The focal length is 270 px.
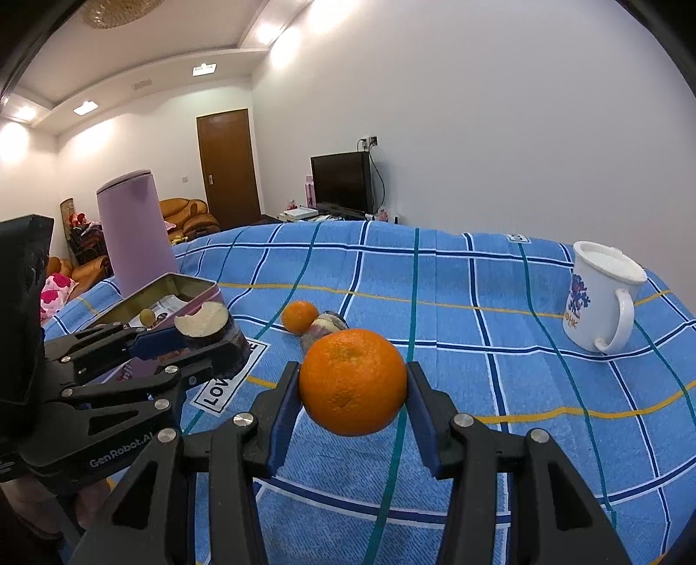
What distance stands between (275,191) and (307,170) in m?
1.17

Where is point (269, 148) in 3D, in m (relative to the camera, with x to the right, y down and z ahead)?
(-1.146, -2.125, 3.193)

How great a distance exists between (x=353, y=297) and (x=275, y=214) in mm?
3850

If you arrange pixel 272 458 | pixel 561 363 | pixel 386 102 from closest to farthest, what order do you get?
pixel 272 458
pixel 561 363
pixel 386 102

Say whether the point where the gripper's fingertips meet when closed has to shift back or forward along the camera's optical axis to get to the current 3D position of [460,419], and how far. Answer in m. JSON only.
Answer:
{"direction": "back", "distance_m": 0.056}

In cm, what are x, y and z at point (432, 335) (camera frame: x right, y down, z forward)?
(7.9, 3.5, 25.3)

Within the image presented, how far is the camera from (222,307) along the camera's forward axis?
6.35 inches

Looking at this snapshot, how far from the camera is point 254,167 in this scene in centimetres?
386.6

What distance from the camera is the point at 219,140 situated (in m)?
3.32

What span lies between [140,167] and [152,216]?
419.9 cm

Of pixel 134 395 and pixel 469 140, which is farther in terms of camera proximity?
pixel 469 140

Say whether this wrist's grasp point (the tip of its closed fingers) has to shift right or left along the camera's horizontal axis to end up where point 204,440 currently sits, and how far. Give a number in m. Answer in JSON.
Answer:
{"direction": "left", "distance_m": 0.048}

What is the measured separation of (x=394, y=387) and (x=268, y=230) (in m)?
0.41

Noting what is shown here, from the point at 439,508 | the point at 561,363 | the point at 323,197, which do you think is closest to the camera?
the point at 439,508

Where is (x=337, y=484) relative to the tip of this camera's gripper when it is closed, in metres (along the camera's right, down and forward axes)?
(-0.010, 0.076, 0.005)

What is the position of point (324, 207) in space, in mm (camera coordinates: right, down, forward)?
(-237, -797, 2219)

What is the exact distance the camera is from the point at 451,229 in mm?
1400

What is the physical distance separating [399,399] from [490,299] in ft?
0.84

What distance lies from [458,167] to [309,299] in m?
1.28

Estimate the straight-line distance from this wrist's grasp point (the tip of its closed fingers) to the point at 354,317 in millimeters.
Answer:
160

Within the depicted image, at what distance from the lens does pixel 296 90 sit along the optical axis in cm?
215.0

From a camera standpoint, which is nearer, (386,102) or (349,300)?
(349,300)

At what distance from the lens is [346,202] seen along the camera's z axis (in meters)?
1.93

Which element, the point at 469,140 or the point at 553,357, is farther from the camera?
the point at 469,140

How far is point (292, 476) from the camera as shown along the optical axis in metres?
0.14

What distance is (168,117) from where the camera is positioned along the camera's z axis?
8.772ft

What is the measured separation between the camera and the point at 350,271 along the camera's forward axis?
362mm
